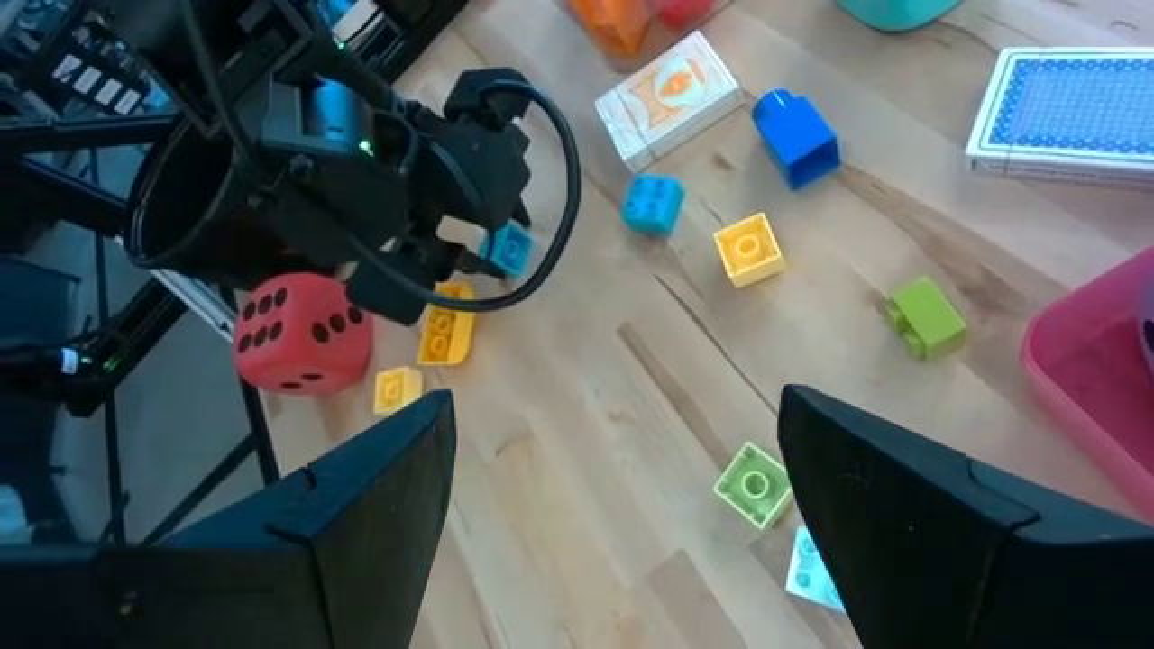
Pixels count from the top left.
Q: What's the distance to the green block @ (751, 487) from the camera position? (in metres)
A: 0.31 metres.
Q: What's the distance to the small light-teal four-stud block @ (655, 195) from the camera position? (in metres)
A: 0.39 metres.
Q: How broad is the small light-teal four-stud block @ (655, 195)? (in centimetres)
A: 4 centimetres.
